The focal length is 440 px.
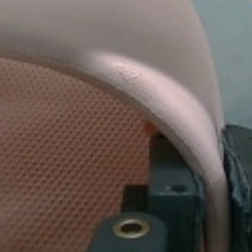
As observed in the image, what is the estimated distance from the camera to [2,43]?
0.079m

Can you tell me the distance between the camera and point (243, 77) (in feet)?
0.809

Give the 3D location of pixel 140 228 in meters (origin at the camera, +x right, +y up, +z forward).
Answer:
(0.002, -0.018, 0.074)

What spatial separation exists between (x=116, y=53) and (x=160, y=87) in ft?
0.035

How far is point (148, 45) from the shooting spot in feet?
0.310

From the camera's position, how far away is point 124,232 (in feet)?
0.237

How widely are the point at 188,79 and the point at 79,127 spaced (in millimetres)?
61

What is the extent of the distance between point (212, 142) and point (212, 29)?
197 millimetres

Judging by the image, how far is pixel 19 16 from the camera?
0.082m

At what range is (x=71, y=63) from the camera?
0.269 ft

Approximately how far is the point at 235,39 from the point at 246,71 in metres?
0.030

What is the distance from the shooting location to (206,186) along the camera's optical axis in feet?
0.288

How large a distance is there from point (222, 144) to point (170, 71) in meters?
0.020

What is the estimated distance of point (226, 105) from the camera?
230 millimetres

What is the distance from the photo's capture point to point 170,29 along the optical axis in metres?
0.105

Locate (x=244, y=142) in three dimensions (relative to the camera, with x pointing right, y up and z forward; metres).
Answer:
(0.027, -0.004, 0.098)

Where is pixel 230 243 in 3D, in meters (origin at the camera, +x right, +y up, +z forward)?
(0.022, -0.024, 0.088)

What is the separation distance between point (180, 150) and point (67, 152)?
0.224 ft
